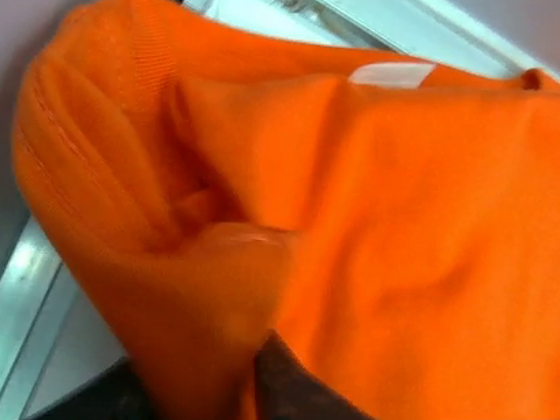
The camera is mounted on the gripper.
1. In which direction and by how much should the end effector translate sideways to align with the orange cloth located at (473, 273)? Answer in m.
0.089 m right
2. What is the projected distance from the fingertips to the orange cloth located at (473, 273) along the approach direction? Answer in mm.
35 mm
